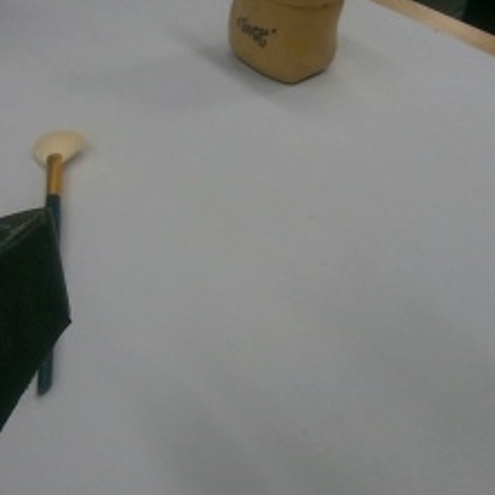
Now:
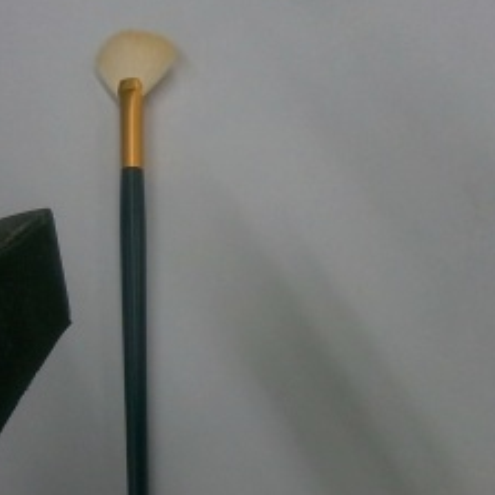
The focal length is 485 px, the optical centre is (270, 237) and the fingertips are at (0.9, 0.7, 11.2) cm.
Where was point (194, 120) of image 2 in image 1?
[97, 176]
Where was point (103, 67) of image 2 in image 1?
[36, 149]
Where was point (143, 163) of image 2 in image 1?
[60, 200]
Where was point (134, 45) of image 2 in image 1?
[59, 137]
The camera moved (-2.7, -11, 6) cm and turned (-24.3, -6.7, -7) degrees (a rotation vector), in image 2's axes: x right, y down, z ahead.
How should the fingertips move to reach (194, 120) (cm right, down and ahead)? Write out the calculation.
Match in image 1: (97, 176)
Lens distortion: small
With the camera's turn undone = (97, 176) rotated by (24.3, 6.7, 7) degrees = (159, -74)
Parallax in y = -74 - 120 = -194 px
Pixels from centre = -74 - 237 = -311 px
Depth = (focal length * move down - pixels from centre * move ahead) / parallax = (485 * (-11) - (-311) * 6) / (-194) = (-5335 - (-1866)) / (-194) = -3469 / (-194) = 17.9 cm
Right of the camera = (x - centre x) * depth / focal length = (194 - 270) * 17.9 / 485 = -2.8 cm
Down from the camera = (y - centre y) * depth / focal length = (120 - 237) * 17.9 / 485 = -4.3 cm
From the fingertips = (right, down, depth) - fingertips = (-2.8, -4.3, 17.9) - (0.9, 0.7, 11.2) = (-3.7, -5.0, 6.7) cm
If I closed now, would that point be between the fingertips? no
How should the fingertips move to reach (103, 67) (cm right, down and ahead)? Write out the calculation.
Match in image 1: (36, 149)
Lens distortion: small
With the camera's turn undone = (36, 149) rotated by (24.3, 6.7, 7) degrees = (92, -117)
Parallax in y = -117 - 67 = -184 px
Pixels from centre = -117 - 237 = -354 px
Depth = (focal length * move down - pixels from centre * move ahead) / parallax = (485 * (-11) - (-354) * 6) / (-184) = (-5335 - (-2124)) / (-184) = -3211 / (-184) = 17.5 cm
Right of the camera = (x - centre x) * depth / focal length = (103 - 270) * 17.5 / 485 = -6.0 cm
Down from the camera = (y - centre y) * depth / focal length = (67 - 237) * 17.5 / 485 = -6.1 cm
From the fingertips = (right, down, depth) - fingertips = (-6.0, -6.1, 17.5) - (0.9, 0.7, 11.2) = (-6.9, -6.8, 6.3) cm
If I closed now, would that point be between the fingertips? no
